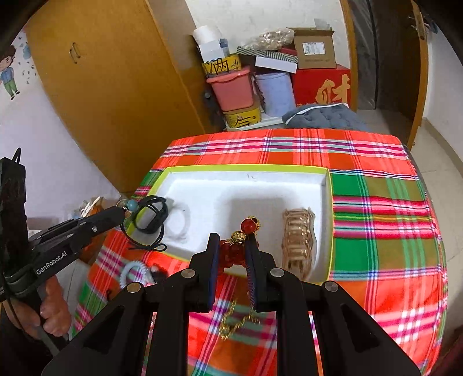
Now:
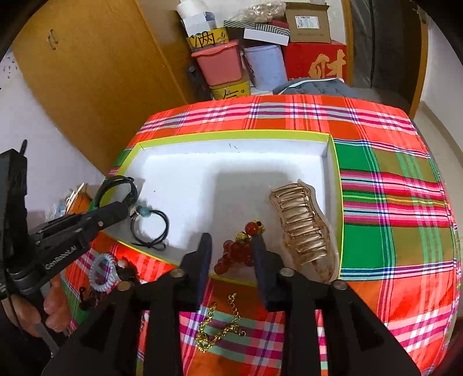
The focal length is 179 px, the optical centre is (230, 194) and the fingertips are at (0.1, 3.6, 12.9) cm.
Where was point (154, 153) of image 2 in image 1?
[180, 177]
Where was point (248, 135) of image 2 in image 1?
[263, 168]
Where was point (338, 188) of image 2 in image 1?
[331, 211]
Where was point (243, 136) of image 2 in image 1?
[259, 169]
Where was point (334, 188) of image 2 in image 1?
[328, 210]
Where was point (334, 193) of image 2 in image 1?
[328, 214]
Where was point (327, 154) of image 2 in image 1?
[325, 183]
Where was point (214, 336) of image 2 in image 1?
[234, 325]
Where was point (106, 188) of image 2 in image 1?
[143, 205]
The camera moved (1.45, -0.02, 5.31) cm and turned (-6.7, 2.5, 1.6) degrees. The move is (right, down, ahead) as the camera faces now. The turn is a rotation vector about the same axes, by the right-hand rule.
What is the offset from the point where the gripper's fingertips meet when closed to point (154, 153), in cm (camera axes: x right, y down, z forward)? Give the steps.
In image 1: (180, 177)
Lens distortion: too large to triangulate
Depth: about 26.3 cm
Right of the camera: about -12.2 cm
Down from the camera: about -6.6 cm
From the fingertips = (right, down, depth) - fingertips = (-12.2, -6.6, 26.3) - (0.1, 3.6, 12.9) = (-12.3, -10.2, 13.4) cm
Between the fingers? no
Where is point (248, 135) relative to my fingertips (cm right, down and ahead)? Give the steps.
In image 1: (263, 168)
Lens distortion: too large to triangulate
Depth: about 19.6 cm
Right of the camera: about 2.0 cm
Down from the camera: about -6.8 cm
From the fingertips = (right, down, depth) - fingertips = (2.0, -6.8, 19.6) - (0.1, 3.6, 12.9) = (1.9, -10.4, 6.7) cm
Between the fingers? no
